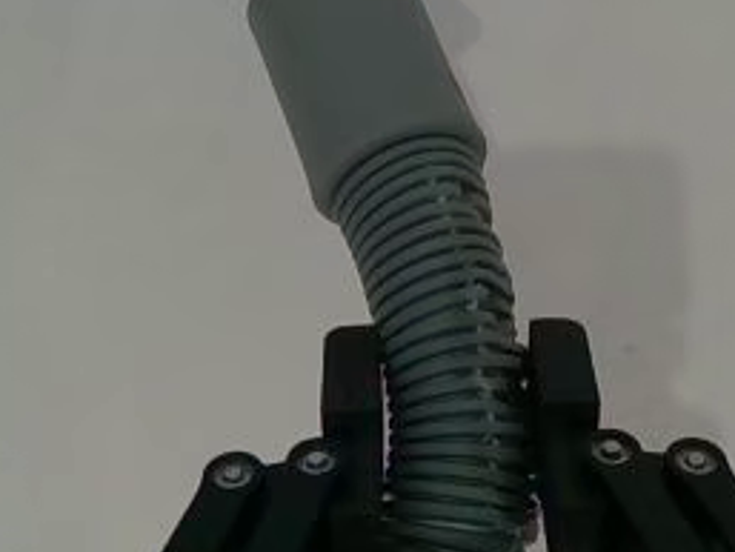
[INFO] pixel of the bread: not visible
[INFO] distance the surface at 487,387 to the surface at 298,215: 15.8 cm
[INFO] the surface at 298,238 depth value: 31.1 cm
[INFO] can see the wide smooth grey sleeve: yes
